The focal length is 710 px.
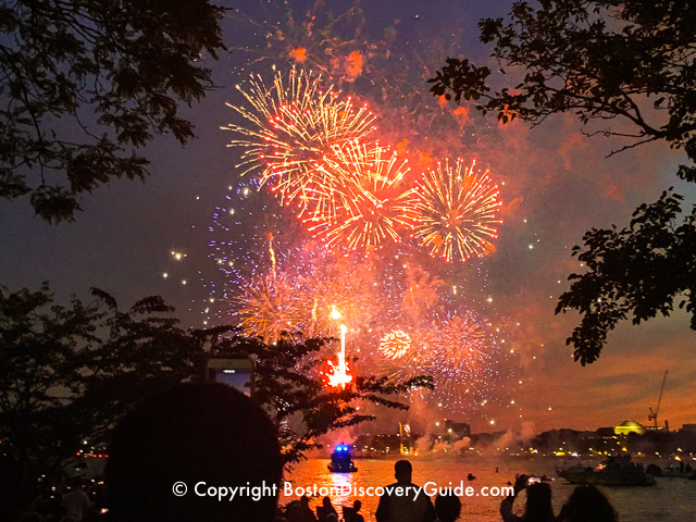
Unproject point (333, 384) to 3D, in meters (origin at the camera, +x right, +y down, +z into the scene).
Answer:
(-0.42, 3.49, 20.18)

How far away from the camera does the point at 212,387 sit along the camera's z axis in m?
1.83

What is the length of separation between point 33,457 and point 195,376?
27.3ft

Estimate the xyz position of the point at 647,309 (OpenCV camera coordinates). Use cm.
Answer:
(346, 56, 828)

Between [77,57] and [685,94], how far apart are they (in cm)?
696

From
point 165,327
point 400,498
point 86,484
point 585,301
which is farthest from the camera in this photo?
point 165,327

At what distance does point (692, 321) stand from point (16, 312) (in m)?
20.3

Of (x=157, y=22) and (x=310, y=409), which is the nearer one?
(x=157, y=22)

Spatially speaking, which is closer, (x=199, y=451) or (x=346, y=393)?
(x=199, y=451)

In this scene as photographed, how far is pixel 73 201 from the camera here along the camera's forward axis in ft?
27.7

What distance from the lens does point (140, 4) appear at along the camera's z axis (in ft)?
24.9

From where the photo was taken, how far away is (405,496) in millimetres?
6898

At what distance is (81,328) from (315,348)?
8.23 metres

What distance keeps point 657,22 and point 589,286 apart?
10.0 feet

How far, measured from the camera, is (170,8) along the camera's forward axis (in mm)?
7411

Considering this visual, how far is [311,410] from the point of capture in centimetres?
1929

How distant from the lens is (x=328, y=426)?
19.5 metres

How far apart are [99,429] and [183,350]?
11.8 feet

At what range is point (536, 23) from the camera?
8647mm

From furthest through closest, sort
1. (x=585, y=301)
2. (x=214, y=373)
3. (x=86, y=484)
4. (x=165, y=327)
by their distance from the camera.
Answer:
(x=165, y=327) > (x=86, y=484) > (x=214, y=373) > (x=585, y=301)

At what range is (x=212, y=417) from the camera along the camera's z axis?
1751mm

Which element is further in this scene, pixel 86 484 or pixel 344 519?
pixel 86 484

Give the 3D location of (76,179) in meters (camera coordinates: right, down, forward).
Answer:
(-3.19, -0.95, 8.38)
